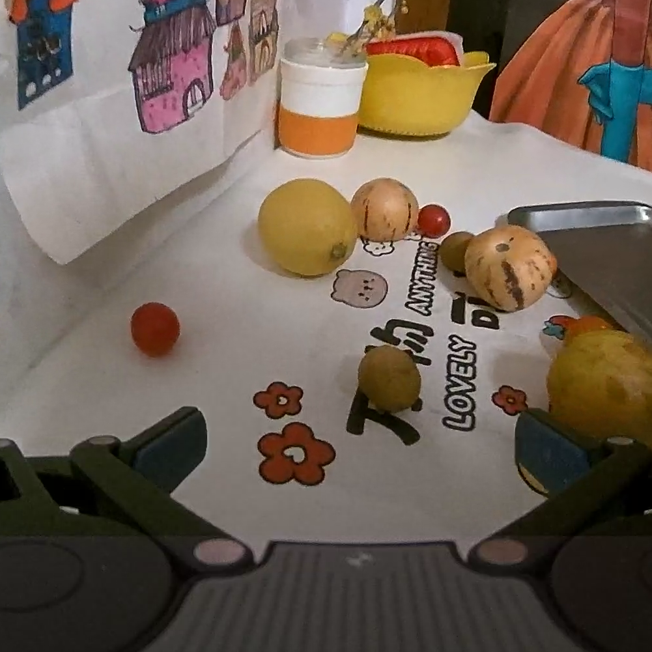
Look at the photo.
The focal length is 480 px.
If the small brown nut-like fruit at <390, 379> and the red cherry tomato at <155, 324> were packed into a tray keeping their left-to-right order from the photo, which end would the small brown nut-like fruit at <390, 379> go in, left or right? right
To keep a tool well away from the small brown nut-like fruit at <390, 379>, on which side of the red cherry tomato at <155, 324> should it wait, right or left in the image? left
